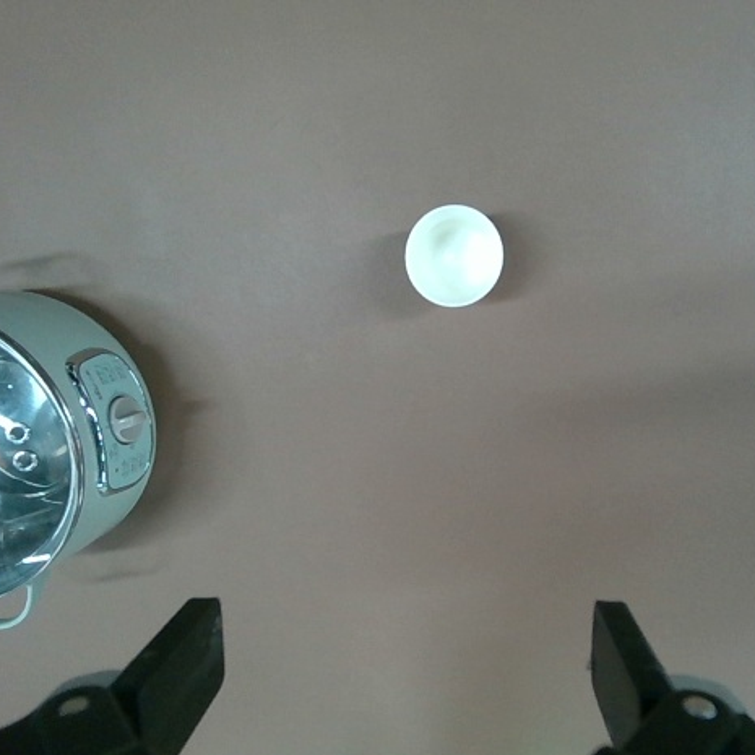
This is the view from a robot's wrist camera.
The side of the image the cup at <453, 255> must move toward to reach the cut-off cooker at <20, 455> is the left.
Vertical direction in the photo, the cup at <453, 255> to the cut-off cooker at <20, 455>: down.
